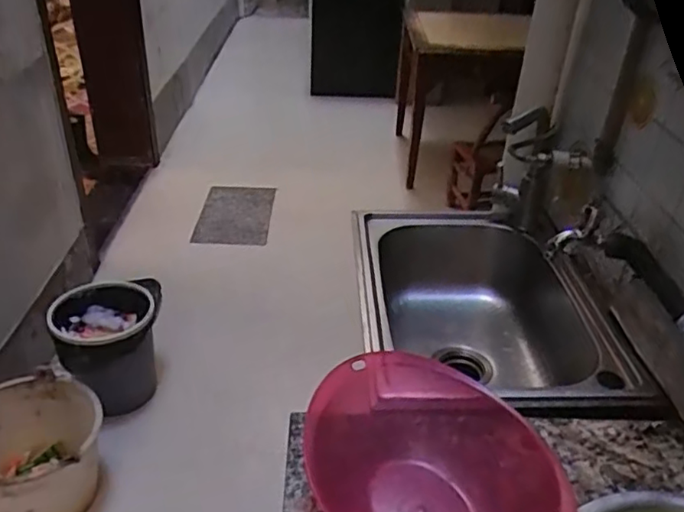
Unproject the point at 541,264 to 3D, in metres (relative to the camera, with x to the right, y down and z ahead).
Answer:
(0.381, 0.017, 1.173)

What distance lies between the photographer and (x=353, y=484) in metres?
0.67

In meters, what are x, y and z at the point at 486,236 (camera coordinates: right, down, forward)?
(0.281, -0.038, 1.187)

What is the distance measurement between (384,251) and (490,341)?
260 mm

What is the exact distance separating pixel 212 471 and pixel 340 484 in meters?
0.91

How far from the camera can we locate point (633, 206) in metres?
0.88

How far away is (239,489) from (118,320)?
0.53m

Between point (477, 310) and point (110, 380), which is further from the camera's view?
point (110, 380)

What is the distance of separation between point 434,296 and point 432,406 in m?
0.45

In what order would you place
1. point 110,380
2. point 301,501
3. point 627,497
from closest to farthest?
point 627,497 → point 301,501 → point 110,380

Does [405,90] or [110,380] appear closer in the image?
[110,380]

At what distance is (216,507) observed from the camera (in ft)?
4.70

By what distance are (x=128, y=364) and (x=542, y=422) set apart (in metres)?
1.12

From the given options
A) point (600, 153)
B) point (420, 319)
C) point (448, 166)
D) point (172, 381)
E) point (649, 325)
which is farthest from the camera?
point (448, 166)

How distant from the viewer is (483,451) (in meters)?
0.71

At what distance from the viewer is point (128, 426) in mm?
1639

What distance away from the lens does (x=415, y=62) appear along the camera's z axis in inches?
92.84

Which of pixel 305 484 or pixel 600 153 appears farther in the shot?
pixel 600 153

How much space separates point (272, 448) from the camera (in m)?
1.49

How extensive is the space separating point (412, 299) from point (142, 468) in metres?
0.83

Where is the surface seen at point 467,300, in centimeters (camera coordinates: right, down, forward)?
(24.3, 8.7, 118.7)

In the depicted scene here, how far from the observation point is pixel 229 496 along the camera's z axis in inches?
56.73

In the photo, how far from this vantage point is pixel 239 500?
4.713ft
